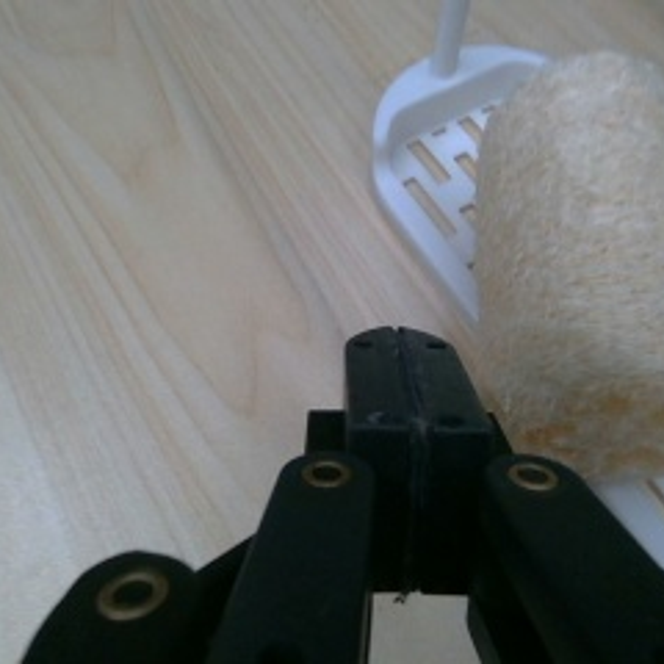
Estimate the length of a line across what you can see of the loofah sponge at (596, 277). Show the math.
Actual size ~ 8.7 cm
Edge pixels: (539, 75), (652, 474)
Size in the image = sqrt((652 - 539)**2 + (474 - 75)**2) = 415 px
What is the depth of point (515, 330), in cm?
11.2
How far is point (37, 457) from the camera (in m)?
0.142
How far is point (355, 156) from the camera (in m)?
0.178
